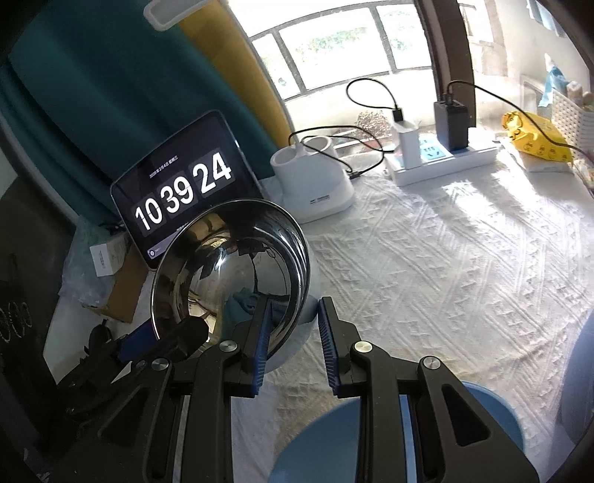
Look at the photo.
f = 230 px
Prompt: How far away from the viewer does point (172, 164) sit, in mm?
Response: 309 mm

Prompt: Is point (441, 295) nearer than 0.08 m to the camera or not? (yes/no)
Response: no

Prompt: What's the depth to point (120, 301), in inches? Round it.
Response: 12 in

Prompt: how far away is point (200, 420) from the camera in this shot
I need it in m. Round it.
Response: 0.04 m

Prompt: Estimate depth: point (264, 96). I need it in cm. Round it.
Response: 28 cm

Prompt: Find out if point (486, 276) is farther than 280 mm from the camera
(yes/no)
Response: no

